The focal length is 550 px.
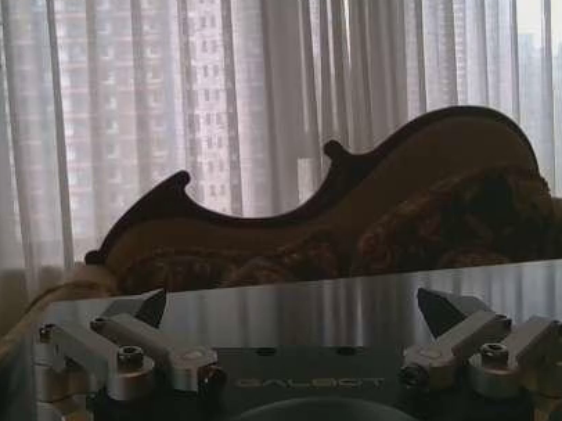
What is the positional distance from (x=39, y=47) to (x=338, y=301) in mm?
2184

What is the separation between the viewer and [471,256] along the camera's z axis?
173.0cm

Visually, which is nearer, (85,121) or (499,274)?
(499,274)

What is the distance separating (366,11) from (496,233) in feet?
4.33

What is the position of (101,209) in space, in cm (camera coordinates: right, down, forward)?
(-80.8, -0.5, 243.4)

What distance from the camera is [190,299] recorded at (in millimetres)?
645

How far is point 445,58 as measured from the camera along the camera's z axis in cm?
266.2

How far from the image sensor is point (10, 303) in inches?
95.39

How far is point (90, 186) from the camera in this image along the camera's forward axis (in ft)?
7.92

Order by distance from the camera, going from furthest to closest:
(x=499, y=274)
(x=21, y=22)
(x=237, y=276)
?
(x=21, y=22), (x=237, y=276), (x=499, y=274)

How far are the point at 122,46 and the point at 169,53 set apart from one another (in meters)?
0.21

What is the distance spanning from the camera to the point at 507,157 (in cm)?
202.9

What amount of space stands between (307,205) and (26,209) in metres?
1.28

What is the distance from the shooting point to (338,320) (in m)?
0.57

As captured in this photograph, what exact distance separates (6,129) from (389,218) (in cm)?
169.9

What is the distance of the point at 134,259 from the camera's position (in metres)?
1.69

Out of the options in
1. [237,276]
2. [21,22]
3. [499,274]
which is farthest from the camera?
[21,22]

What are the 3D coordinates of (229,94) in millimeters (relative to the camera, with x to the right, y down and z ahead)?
(-240, -533, 2473)

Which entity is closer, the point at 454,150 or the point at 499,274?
the point at 499,274

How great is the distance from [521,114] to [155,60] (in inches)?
71.19

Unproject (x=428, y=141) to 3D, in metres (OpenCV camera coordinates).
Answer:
(0.540, -0.255, 2.010)

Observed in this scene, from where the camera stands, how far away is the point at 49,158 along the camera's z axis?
2370mm

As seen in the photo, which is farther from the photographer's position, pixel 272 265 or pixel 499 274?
pixel 272 265
